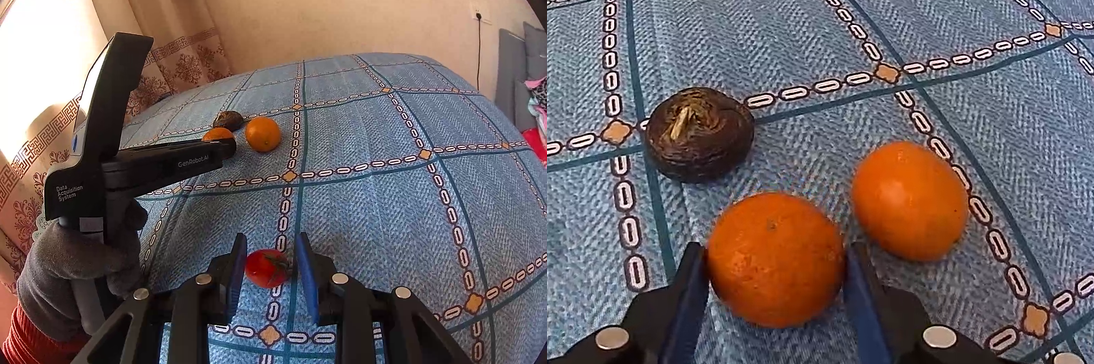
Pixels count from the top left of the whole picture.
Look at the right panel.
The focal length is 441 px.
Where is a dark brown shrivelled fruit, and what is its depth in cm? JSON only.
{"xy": [701, 136], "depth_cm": 15.2}
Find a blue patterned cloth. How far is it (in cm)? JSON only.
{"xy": [1063, 121], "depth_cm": 18.2}
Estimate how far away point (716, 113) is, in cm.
15.8
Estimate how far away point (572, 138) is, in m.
0.174
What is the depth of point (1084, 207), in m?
0.152
